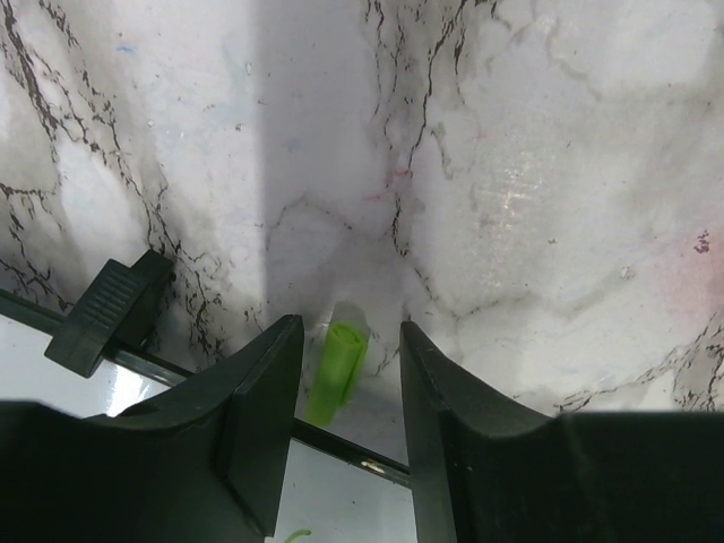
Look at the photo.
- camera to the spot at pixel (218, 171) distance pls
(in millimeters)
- 130 millimeters
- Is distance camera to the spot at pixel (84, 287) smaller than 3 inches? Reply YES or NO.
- NO
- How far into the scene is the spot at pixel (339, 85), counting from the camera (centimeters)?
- 12 centimeters
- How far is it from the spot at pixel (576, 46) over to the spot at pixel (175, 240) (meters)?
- 0.13 meters
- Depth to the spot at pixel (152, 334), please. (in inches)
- 6 inches
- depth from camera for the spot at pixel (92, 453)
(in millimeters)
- 43 millimeters
